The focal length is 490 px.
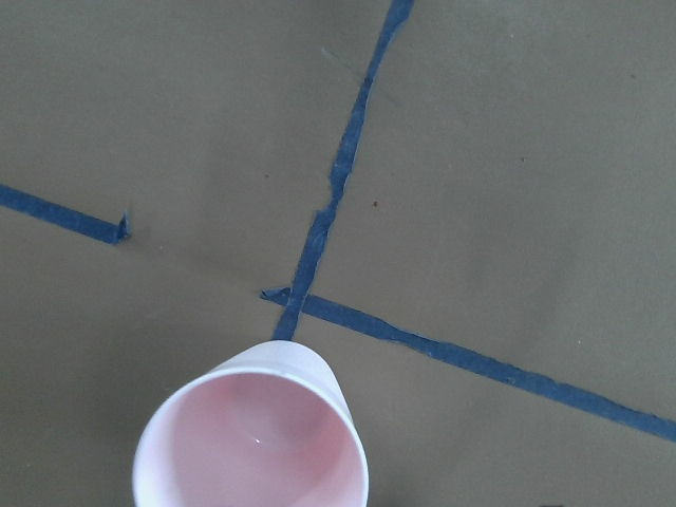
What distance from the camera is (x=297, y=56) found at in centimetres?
23.7

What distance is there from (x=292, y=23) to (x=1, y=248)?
0.182m

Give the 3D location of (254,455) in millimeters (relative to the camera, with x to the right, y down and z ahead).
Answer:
(-39, 94, 226)

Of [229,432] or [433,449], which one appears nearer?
[229,432]

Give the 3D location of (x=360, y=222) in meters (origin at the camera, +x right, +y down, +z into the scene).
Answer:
(0.011, -0.015, 0.241)

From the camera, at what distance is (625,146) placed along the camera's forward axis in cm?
23.7

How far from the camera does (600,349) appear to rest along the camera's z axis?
24.2 centimetres

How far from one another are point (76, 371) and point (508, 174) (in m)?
0.237

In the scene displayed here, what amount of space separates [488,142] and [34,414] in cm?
26.6

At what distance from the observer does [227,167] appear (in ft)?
0.789

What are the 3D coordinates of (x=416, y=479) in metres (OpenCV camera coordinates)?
(0.039, 0.115, 0.247)

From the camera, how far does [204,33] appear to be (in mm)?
237

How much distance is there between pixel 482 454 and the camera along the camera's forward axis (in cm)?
24.6

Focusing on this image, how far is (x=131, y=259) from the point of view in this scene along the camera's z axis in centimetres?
24.3

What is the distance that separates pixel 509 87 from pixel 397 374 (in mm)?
151

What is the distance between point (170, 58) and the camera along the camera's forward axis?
0.781 ft

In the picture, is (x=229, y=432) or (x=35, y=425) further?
(x=35, y=425)

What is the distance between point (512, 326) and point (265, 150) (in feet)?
0.492

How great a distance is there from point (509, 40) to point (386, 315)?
0.146 meters

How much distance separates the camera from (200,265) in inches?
9.56
